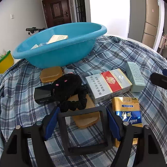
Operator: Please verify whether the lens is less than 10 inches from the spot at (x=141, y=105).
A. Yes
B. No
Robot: A
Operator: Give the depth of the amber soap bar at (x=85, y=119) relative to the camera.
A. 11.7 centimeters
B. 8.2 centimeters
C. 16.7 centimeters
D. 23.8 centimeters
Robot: A
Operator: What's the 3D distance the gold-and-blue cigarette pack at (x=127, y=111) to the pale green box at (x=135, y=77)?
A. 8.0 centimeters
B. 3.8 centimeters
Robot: A
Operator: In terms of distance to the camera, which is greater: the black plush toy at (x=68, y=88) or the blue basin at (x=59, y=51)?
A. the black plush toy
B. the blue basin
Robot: B
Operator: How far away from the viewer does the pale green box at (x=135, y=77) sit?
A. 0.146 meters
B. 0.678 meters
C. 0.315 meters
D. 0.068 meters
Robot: A
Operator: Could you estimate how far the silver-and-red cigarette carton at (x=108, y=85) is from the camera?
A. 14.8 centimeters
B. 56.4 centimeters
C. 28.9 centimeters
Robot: A
